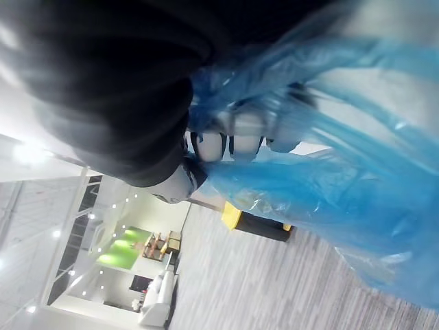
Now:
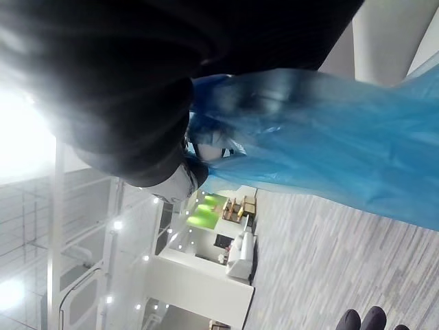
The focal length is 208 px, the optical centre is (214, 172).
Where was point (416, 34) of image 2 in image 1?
hidden
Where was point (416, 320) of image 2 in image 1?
out of view
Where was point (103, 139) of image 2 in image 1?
on the gripper
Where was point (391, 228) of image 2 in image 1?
[283, 260]
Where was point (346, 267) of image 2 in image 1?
[251, 301]
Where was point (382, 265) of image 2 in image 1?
[277, 296]
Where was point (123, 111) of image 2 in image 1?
on the gripper
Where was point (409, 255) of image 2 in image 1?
[296, 285]
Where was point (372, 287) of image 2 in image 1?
[269, 319]
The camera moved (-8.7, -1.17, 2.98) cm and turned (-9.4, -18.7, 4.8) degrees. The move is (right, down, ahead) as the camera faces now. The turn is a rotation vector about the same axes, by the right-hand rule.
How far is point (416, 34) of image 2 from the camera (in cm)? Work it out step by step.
Same point in image 1: hidden, so can't triangulate
Depth by eye ≈ 73.5 cm
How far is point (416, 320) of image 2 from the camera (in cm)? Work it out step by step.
Same point in image 1: out of view, so can't triangulate
Depth by eye ≈ 85.0 cm
